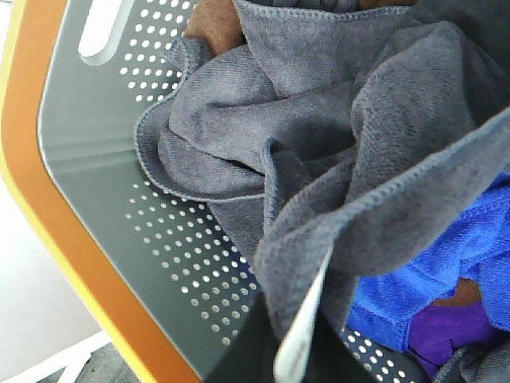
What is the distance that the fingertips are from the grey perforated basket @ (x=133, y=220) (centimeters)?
~22.2 centimeters
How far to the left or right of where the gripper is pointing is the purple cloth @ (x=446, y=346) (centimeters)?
11.6 centimeters right
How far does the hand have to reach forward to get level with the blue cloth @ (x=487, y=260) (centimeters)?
~15.0 centimeters
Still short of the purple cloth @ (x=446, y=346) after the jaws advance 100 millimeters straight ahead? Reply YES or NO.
YES
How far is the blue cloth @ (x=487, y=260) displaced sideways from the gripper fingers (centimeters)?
11.8 centimeters right
